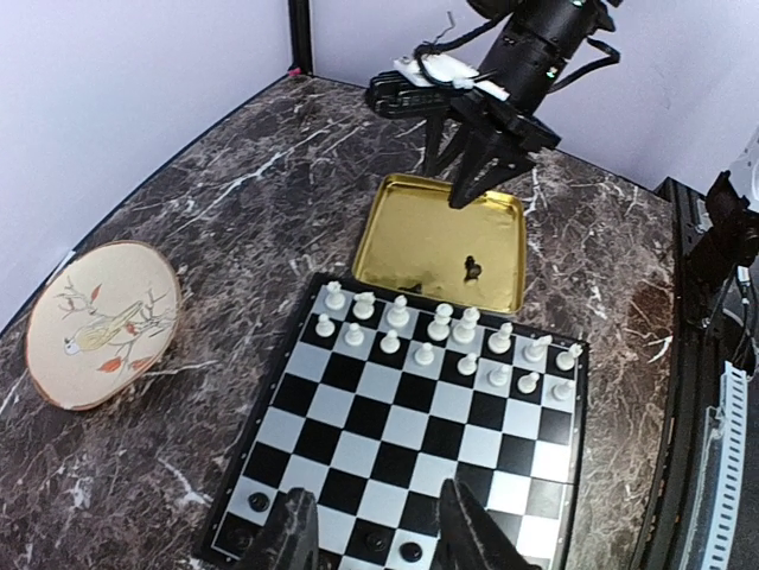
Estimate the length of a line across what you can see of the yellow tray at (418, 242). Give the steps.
Physical span ~ 18.0 cm
Opposite edges: (367, 226), (525, 257)
Span in pixels = sqrt((525 - 367)**2 + (257 - 226)**2) = 161 px
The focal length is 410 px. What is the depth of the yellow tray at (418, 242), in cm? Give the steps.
Depth = focal length * physical span / span in pixels = 410 * 18.0 / 161 = 45.8 cm
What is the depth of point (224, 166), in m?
0.525
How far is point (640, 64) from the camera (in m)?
0.449
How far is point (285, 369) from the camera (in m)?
0.339
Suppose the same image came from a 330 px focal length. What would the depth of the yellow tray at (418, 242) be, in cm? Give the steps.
Depth = focal length * physical span / span in pixels = 330 * 18.0 / 161 = 36.9 cm
